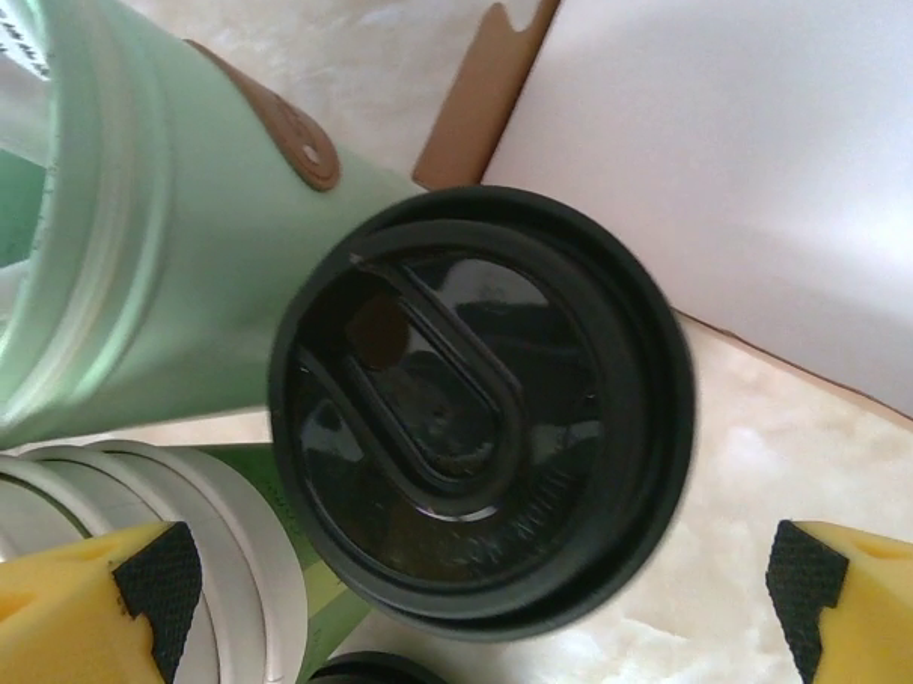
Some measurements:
> Does the mint cup seen at (137, 232) need to be pushed right or left to be horizontally centred in the photo?
right
> which way does the takeout coffee seen at (482, 415) need to move to get to the mint cup seen at (137, 232)? left or right?
left
> Picture-wise, does getting the takeout coffee seen at (482, 415) to the mint cup seen at (137, 232) require moving it down or up?
up
> Quick check: if the gripper pushes 2 in straight ahead, do the fingertips stop short of the mint cup seen at (137, 232)? Return a boolean.
false
